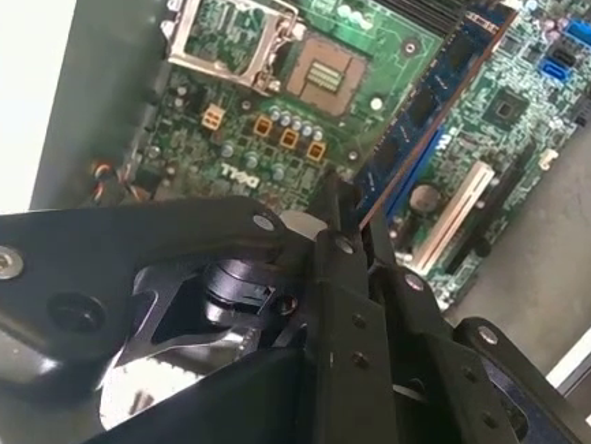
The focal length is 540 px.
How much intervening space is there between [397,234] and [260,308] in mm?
274

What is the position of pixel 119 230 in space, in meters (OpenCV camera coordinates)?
(-0.029, 0.001, 0.090)

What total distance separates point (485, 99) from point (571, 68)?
5.3 centimetres

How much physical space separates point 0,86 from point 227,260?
14.7 centimetres

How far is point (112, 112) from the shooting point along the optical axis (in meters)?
0.290

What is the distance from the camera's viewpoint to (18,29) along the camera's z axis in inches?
7.60

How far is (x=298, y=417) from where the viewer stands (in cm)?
7.3

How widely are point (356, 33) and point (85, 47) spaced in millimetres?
164

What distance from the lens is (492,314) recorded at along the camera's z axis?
1.142 feet

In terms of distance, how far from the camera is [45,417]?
68 millimetres

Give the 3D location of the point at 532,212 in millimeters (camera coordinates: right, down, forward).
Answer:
(157, -6, 347)

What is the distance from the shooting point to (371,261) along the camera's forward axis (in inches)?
5.12

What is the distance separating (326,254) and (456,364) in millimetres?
37

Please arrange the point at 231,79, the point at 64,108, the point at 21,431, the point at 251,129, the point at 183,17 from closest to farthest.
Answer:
the point at 21,431, the point at 64,108, the point at 183,17, the point at 231,79, the point at 251,129

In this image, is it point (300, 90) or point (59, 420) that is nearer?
point (59, 420)

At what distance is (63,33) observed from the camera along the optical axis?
0.632ft

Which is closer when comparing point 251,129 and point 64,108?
point 64,108

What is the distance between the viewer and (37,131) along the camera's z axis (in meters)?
0.210

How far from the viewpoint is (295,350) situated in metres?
0.089

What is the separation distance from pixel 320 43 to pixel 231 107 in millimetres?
69

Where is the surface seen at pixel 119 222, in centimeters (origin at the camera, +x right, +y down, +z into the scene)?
(-2.9, 0.0, 9.2)

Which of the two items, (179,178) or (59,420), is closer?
(59,420)

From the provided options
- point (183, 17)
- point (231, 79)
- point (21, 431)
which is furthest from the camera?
point (231, 79)
